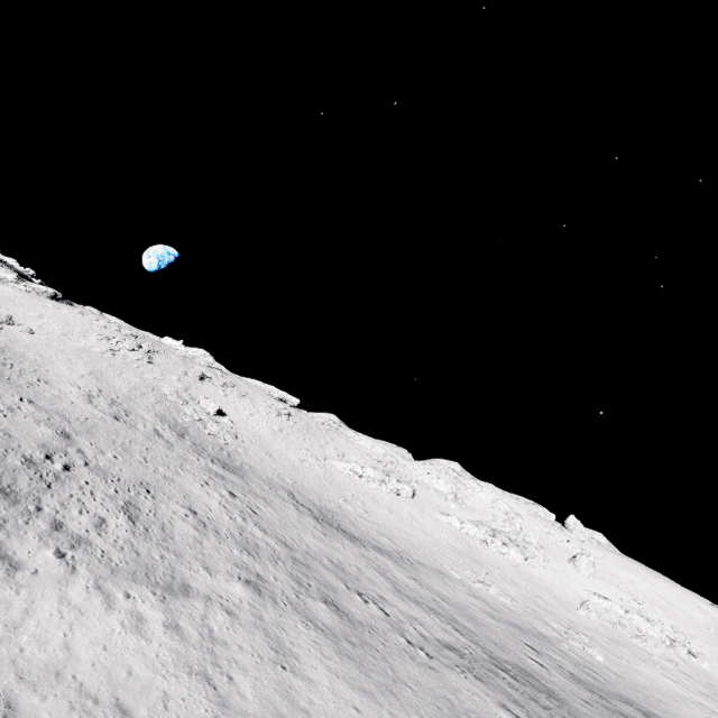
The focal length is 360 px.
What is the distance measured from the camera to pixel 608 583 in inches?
1801

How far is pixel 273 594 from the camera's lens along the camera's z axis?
1520 cm

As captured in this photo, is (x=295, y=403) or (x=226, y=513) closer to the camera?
(x=226, y=513)

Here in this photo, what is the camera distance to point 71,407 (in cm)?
2442

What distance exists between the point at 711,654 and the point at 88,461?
60239 millimetres

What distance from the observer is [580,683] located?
23109 millimetres

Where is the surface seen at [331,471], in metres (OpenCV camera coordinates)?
(-3.60, 14.77, 47.03)

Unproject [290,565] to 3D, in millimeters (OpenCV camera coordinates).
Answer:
(-3531, 10594, 18375)

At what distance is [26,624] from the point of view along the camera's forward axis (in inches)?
355

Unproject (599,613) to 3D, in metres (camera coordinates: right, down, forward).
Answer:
(26.14, 27.60, 39.00)

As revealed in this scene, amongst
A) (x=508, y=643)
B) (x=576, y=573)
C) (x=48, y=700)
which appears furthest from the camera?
(x=576, y=573)

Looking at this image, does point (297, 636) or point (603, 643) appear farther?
point (603, 643)

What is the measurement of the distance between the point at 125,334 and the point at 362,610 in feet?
165

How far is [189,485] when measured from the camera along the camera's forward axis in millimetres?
22156

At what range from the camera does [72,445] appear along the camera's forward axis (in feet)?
62.5

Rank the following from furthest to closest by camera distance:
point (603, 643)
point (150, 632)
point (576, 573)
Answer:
point (576, 573) → point (603, 643) → point (150, 632)

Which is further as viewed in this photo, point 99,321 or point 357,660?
point 99,321

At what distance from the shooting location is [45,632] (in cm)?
905

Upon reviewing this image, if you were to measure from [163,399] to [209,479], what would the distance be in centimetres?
1741

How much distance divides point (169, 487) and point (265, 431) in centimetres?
2687

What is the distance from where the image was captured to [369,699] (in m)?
11.6

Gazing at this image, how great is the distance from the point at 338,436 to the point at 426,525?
21750 mm

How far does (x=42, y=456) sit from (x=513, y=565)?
4698 cm
